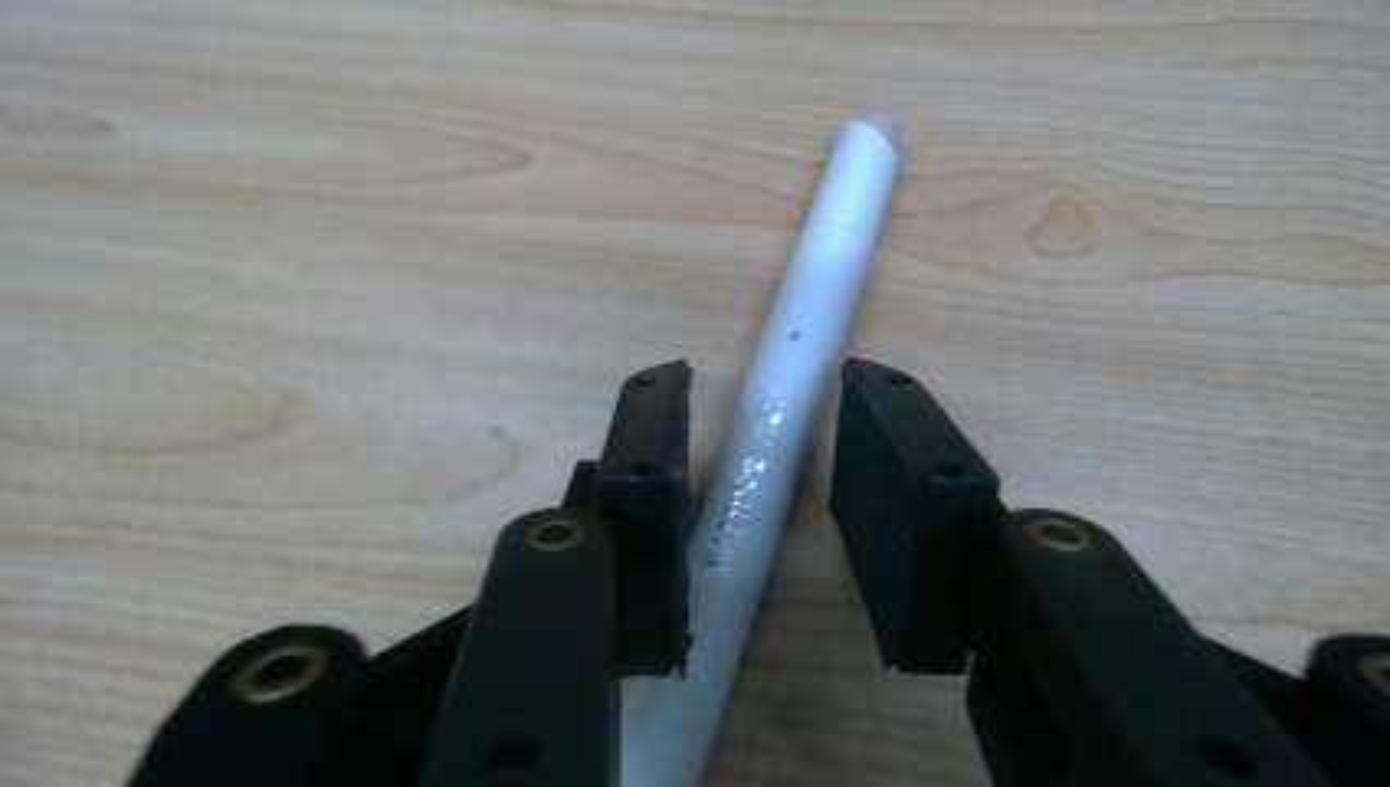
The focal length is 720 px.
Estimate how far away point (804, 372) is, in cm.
10.4
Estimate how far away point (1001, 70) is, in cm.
14.9
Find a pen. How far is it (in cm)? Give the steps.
Position in the image: (785, 441)
Edges: (727, 441), (801, 467)
Apparent span = sqrt((801 - 727)**2 + (467 - 441)**2) = 78 px
True span ~ 1.1 cm
Depth = focal length * true span / apparent span = 720 * 1.1 / 78 = 10.2 cm
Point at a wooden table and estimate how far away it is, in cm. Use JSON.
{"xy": [247, 247], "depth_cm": 14.1}
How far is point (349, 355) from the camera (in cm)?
12.8
